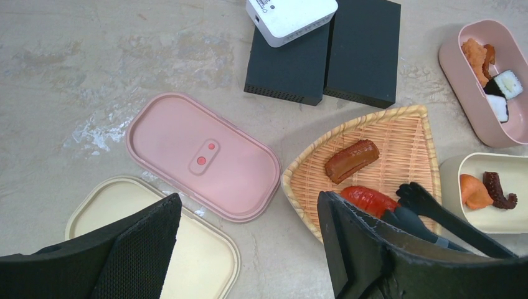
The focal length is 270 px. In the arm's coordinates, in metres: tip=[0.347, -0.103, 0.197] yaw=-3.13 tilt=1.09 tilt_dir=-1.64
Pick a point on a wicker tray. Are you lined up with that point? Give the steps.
Wicker tray: pixel (396, 128)
Where the gripper would land if lowered straight down: (238, 207)
Error right in the image: about 0.203 m
Error up in the image: about 0.103 m
Image right, in the arm's axes = (cos(yaw), sin(yaw)) = (cos(-3.13), sin(-3.13)) = (-1.000, -0.012)
Image up, in the arm's axes = (-sin(yaw), cos(yaw)) = (0.012, -1.000)
Move = error right * image right + error up * image up = 0.203 * (-1.000, -0.012) + 0.103 * (0.012, -1.000) = (-0.202, -0.105) m
Target = tip + move = (0.347, -0.103) + (-0.202, -0.105) = (0.145, -0.208) m
Length of the move = sqrt((-0.202)^2 + (-0.105)^2) = 0.228 m
Lined up (within 0.02 m)? 0.228 >= 0.02, so no
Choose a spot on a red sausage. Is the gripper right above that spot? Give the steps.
Red sausage: pixel (369, 199)
Where the gripper would land if lowered straight down: (238, 207)
Error right in the image: about 0.150 m
Error up in the image: about 0.008 m
Image right, in the arm's axes = (cos(yaw), sin(yaw)) = (cos(-3.13), sin(-3.13)) = (-1.000, -0.012)
Image up, in the arm's axes = (-sin(yaw), cos(yaw)) = (0.012, -1.000)
Move = error right * image right + error up * image up = 0.150 * (-1.000, -0.012) + 0.008 * (0.012, -1.000) = (-0.150, -0.010) m
Target = tip + move = (0.347, -0.103) + (-0.150, -0.010) = (0.197, -0.113) m
Length of the move = sqrt((-0.150)^2 + (-0.010)^2) = 0.150 m
Lined up (within 0.02 m)? 0.150 >= 0.02, so no
